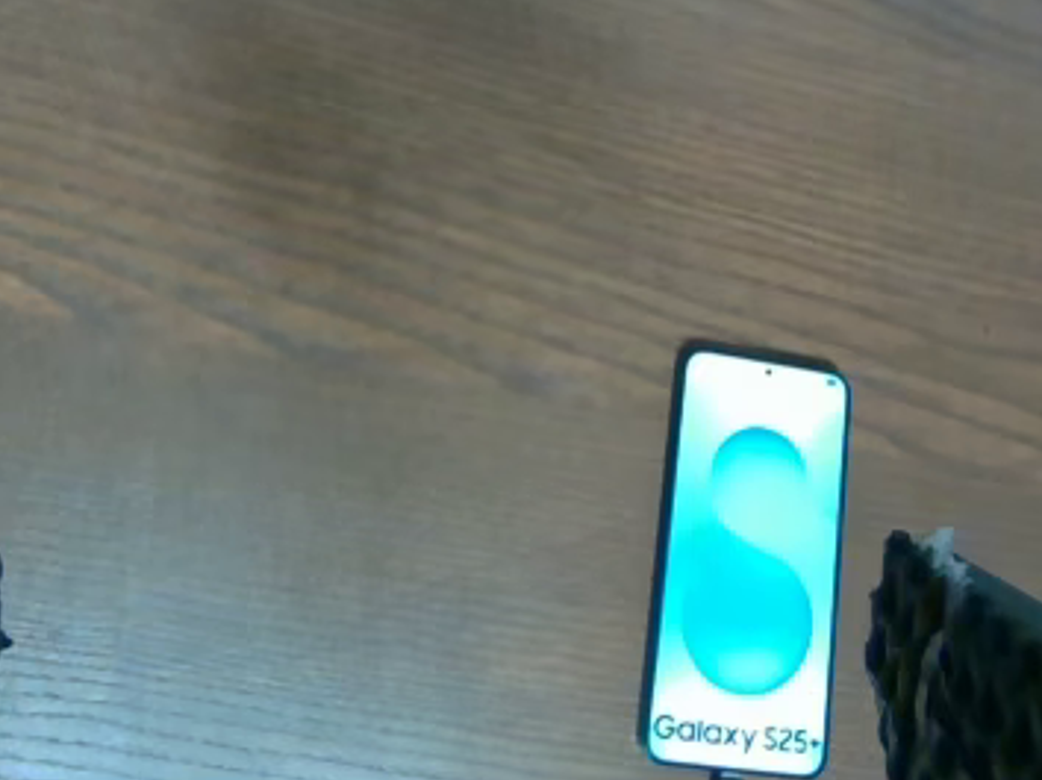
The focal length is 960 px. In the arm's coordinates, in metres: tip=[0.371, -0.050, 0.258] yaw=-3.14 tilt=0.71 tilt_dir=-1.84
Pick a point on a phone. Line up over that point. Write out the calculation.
Phone: at (746, 584)
Where the gripper would land: (273, 510)
Offset right in the picture ≈ 0.185 m
Offset up in the picture ≈ -0.026 m
Picture right, in the arm's axes = (cos(yaw), sin(yaw)) = (cos(-3.14), sin(-3.14)) = (-1.000, -0.002)
Picture up, in the arm's axes = (-sin(yaw), cos(yaw)) = (0.002, -1.000)
Move = offset right * picture right + offset up * picture up = 0.185 * (-1.000, -0.002) + (-0.026) * (0.002, -1.000) = (-0.185, 0.026) m
Target = tip + move = (0.371, -0.050) + (-0.185, 0.026) = (0.186, -0.024) m
Length of the move = sqrt((-0.185)^2 + 0.026^2) = 0.187 m
Lined up before the move (within 0.02 m)? 0.187 >= 0.02, so no
